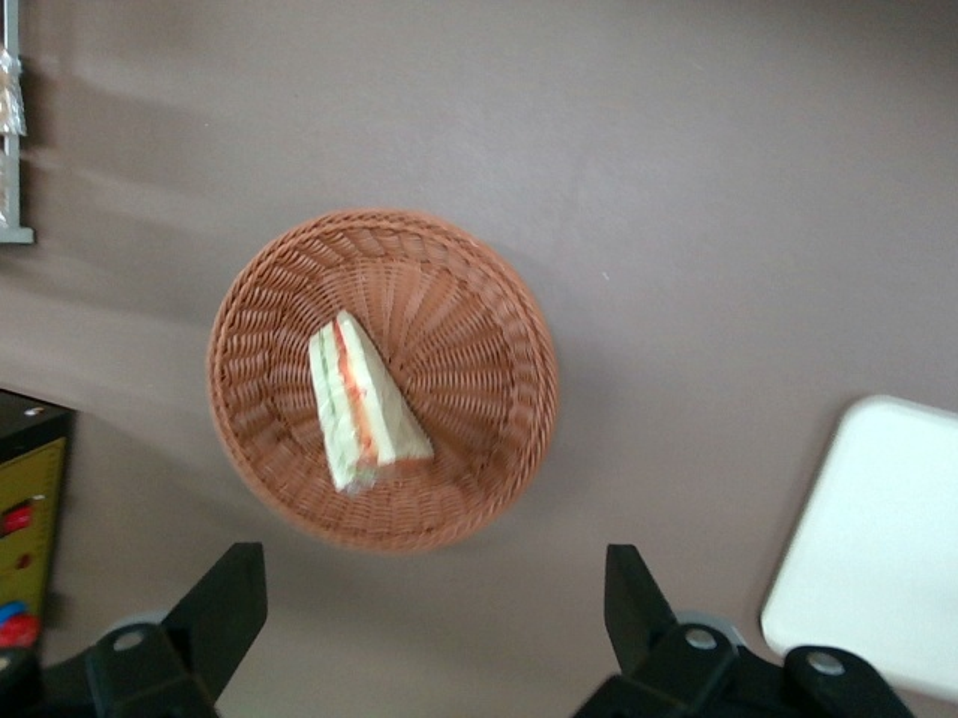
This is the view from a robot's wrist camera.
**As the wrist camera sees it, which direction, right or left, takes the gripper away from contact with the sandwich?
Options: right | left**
right

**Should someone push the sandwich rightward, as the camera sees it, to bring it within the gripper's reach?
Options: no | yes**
yes

